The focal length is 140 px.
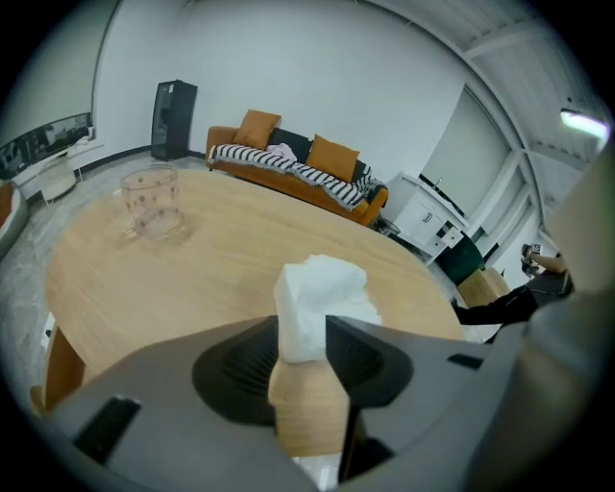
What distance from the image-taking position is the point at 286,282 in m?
0.118

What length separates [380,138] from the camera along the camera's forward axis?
1286mm

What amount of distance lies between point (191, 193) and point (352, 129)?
1.723 metres

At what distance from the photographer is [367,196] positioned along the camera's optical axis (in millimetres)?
1219

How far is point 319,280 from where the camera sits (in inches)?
4.71

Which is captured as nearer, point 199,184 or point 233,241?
point 233,241

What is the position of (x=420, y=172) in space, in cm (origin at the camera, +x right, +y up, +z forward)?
(143.2, 93.1, 140.3)

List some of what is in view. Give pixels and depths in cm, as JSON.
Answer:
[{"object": "tissue", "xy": [322, 298], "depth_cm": 11.7}, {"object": "orange sofa", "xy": [279, 184], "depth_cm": 113.8}]

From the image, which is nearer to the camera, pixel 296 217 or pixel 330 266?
pixel 330 266

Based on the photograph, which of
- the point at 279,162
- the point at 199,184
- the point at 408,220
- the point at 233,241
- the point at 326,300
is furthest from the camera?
the point at 408,220

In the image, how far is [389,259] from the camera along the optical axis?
358 mm

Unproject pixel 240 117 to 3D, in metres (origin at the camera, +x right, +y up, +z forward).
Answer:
(-0.768, 1.549, 1.300)

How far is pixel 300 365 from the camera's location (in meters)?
0.125

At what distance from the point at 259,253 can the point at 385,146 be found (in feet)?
6.137

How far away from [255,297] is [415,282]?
1.277 ft

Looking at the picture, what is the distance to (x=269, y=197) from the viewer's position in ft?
1.219

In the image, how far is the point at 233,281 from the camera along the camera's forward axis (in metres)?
0.169

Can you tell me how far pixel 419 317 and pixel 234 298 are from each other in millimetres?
335
